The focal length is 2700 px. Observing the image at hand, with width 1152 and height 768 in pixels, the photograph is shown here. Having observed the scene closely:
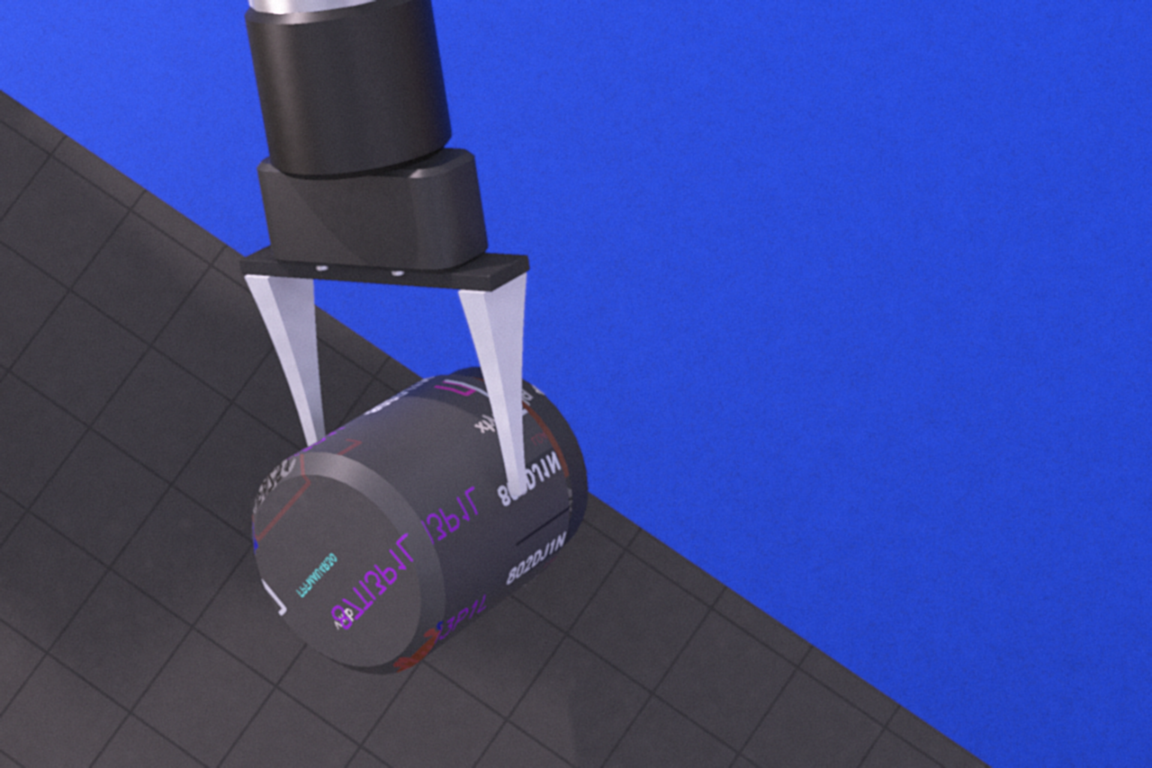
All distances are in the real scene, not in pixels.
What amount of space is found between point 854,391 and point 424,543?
3.237ft

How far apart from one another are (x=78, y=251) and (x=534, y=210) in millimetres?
807

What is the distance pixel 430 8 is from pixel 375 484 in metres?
0.164

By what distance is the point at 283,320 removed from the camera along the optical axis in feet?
3.222

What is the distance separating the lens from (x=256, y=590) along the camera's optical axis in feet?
3.597

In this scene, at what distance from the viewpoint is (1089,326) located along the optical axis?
6.200ft

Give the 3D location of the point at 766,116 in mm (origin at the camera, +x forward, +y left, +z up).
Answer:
(1925, -136, 191)

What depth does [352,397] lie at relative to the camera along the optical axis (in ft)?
3.652

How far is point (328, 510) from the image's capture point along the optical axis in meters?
0.942

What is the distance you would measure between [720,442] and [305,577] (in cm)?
93.6

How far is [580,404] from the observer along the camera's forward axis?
6.175ft

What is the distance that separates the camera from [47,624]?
3.591 ft

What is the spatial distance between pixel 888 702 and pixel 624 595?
0.114 m

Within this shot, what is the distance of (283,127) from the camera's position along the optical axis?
918 millimetres

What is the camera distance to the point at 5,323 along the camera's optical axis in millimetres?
1122

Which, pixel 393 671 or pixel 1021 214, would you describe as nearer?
pixel 393 671

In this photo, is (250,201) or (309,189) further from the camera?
(250,201)

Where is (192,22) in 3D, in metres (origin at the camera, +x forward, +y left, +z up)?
(1.946, 0.276, 0.260)

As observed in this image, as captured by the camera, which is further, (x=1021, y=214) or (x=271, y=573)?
(x=1021, y=214)

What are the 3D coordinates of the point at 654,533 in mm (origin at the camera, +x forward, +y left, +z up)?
(1862, -54, -103)

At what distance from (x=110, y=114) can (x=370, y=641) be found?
1.051 meters
